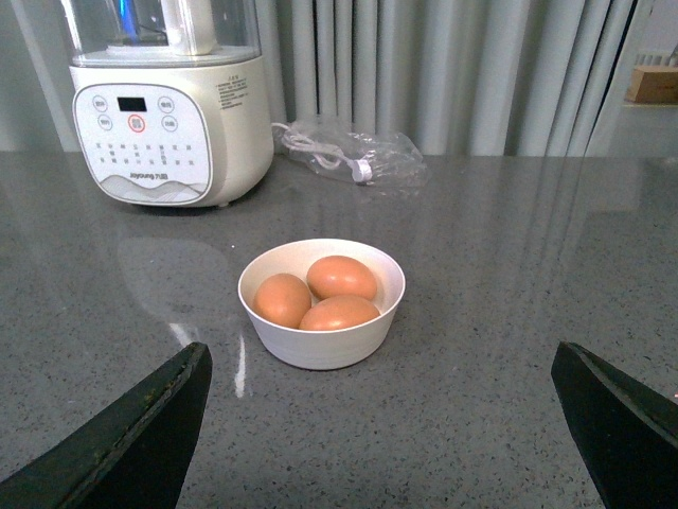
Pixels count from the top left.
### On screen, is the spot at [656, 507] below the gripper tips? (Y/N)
Y.

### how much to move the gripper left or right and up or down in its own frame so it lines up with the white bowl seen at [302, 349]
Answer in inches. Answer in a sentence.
To line the gripper up with the white bowl seen at [302, 349] in its own frame, it should move 1.3 inches to the left and 4.4 inches down.

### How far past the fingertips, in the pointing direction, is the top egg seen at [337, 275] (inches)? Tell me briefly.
About 7.8 inches.

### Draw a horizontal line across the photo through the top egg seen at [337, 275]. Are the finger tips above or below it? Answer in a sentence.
In the photo, the finger tips are below the top egg seen at [337, 275].

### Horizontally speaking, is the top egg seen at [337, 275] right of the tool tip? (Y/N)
N

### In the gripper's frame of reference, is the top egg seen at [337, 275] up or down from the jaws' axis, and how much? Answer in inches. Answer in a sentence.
The gripper's vertical error to the top egg seen at [337, 275], expressed in its own frame, is 4.0 inches down.

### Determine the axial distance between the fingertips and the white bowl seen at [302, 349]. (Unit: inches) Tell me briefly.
About 5.0 inches along the axis.

